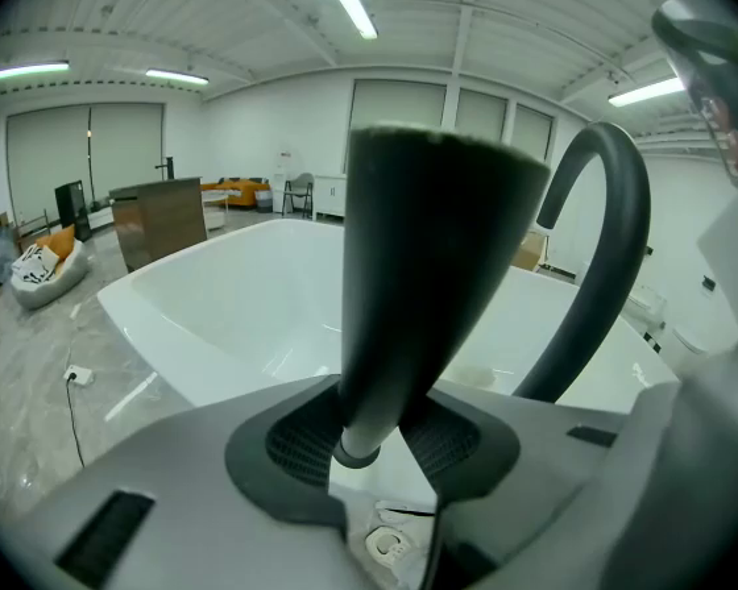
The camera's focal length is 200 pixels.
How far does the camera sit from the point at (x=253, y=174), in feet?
12 ft.
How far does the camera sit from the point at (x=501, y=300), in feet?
2 ft.
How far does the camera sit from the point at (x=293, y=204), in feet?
12 ft.
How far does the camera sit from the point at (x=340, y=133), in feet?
9 ft.
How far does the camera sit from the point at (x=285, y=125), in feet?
10 ft.
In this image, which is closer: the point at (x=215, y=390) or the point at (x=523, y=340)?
The point at (x=215, y=390).
